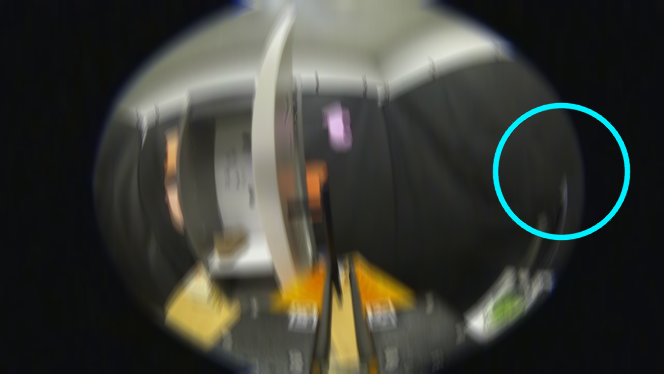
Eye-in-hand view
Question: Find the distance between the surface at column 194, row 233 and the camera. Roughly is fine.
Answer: 349 mm.

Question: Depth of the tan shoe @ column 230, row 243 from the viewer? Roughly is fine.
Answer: The camera is 440 mm from the tan shoe @ column 230, row 243.

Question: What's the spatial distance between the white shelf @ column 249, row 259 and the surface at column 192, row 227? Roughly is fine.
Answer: approx 213 mm

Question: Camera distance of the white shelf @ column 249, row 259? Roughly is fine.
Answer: Roughly 444 mm.

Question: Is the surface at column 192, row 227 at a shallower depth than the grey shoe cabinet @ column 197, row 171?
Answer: Yes.

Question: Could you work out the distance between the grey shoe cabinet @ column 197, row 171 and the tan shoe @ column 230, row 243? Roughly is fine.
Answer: The distance is about 296 mm.

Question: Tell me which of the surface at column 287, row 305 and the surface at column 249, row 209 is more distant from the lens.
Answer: The farther one is the surface at column 249, row 209.

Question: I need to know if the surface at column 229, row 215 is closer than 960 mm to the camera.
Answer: Yes.

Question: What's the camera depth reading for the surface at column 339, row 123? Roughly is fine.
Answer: About 929 mm.

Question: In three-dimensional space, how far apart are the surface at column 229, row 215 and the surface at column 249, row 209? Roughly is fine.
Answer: About 101 mm.

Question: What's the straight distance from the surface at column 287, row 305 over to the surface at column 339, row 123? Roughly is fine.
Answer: roughly 1016 mm

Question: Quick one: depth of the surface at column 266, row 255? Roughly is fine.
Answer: 477 mm, roughly.

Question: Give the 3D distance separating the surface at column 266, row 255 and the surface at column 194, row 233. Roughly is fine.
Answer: 245 mm or so.

